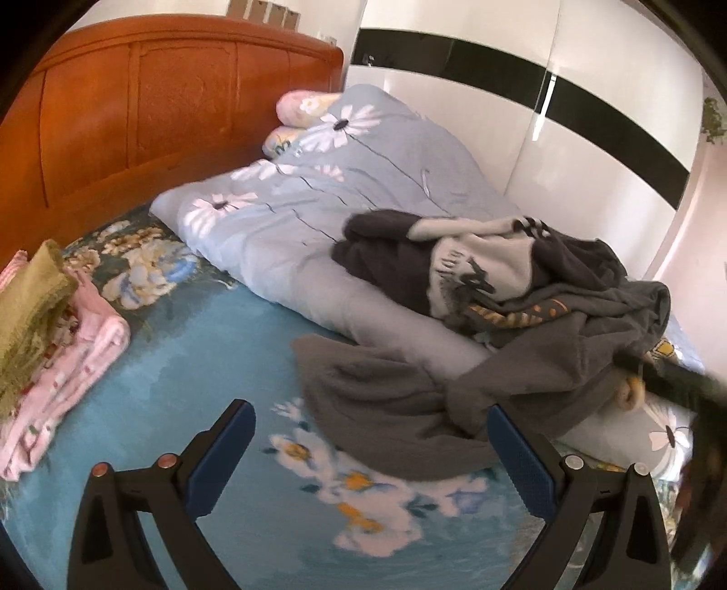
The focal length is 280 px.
Prompt: depth check: the pale printed panel at (481,268) vs the folded blue quilt at (317,191), which is farther
Response: Between the pale printed panel at (481,268) and the folded blue quilt at (317,191), the one lying at greater depth is the folded blue quilt.

Prompt: Check if the teal flowered bedsheet at (191,358) is closer to camera than the grey sweatshirt at (522,376).
Response: Nope

Prompt: How far back from the lens is the surface at (278,467) in mm?
Response: The range from the camera to the surface at (278,467) is 225 mm.

Prompt: distance from camera to the surface at (570,222) in mm?
Response: The surface at (570,222) sits 1073 mm from the camera.

